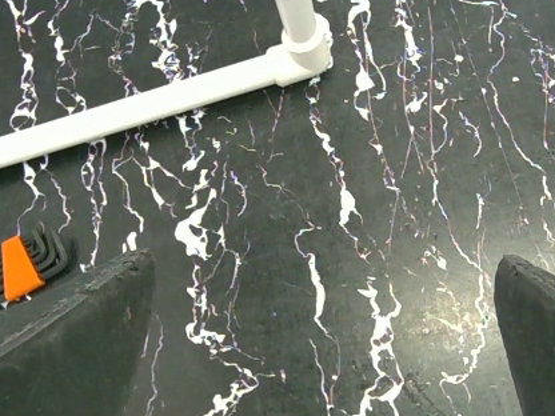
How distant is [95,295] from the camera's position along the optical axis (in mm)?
119

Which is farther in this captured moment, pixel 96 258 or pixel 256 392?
pixel 96 258

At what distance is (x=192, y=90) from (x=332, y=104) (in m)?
0.117

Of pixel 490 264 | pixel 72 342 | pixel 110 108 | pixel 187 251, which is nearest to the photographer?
pixel 72 342

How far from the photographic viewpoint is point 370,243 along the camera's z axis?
0.431m

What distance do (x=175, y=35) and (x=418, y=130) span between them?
0.244 metres

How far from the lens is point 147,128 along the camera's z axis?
513 millimetres

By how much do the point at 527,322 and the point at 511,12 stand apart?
414mm

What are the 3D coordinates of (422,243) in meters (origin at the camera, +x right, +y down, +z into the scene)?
(0.108, 0.026, 0.421)

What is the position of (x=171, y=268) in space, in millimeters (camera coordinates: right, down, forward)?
(-82, 48, 464)

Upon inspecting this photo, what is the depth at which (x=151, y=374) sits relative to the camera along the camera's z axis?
0.441 metres

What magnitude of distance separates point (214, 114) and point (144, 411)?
9.57 inches

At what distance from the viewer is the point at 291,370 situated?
0.415 m

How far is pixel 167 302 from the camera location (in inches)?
17.96

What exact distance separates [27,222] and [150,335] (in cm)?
15.6

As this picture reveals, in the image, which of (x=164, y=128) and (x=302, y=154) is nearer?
(x=302, y=154)

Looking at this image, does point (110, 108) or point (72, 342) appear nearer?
point (72, 342)

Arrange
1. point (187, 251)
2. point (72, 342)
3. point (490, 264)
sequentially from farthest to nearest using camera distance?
point (187, 251), point (490, 264), point (72, 342)

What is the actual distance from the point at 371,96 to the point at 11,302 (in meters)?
0.339

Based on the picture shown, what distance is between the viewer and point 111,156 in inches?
20.19

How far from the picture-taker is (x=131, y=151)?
0.509m

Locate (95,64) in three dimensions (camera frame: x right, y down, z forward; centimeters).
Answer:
(-16.8, -13.4, 55.1)

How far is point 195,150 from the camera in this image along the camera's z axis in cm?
49.4
